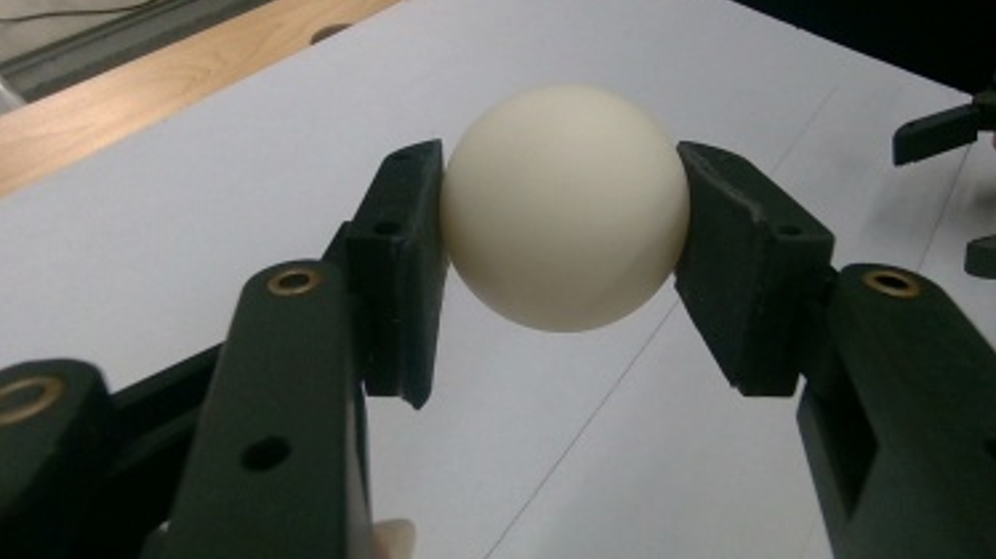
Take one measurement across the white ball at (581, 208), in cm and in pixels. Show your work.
True span ~ 4.3 cm
Endpoints: (443, 208), (688, 208)
Span in the image = 688 - 443 = 245 px
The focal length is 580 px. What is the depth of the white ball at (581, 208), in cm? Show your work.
Depth = focal length * true span / span in the image = 580 * 4.3 / 245 = 10.2 cm
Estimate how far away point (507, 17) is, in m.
0.450
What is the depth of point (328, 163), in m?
0.329
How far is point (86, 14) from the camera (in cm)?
161.6
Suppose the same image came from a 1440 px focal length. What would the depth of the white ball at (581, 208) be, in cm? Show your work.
Depth = focal length * true span / span in the image = 1440 * 4.3 / 245 = 25.3 cm
